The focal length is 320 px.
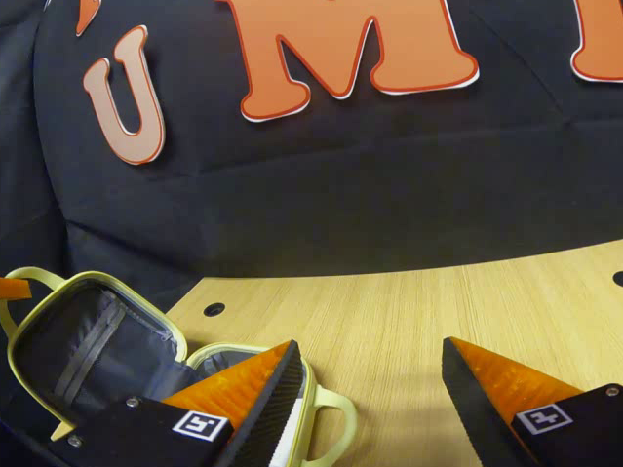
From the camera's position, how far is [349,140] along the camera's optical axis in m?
0.46

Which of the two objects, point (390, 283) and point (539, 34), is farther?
point (390, 283)

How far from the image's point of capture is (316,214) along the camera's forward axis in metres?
0.56

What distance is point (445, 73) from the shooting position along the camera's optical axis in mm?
345

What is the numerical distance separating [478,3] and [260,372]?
19.62 inches

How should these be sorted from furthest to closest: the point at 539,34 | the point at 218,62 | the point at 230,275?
the point at 230,275 → the point at 218,62 → the point at 539,34

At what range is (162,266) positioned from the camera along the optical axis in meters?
0.78

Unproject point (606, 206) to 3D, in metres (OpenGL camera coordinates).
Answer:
(0.543, 0.045, -0.383)

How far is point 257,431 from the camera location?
87 millimetres

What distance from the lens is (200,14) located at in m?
0.37

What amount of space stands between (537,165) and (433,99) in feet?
0.69

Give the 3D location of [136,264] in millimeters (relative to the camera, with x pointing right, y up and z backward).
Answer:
(-497, -107, -775)

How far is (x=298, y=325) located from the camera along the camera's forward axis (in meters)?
0.55

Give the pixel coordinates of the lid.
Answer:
(88, 342)

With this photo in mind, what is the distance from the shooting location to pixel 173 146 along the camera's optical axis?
54.3 cm

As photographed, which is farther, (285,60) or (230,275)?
(230,275)

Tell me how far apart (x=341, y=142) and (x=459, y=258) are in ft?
1.11

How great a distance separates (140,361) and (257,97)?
541mm
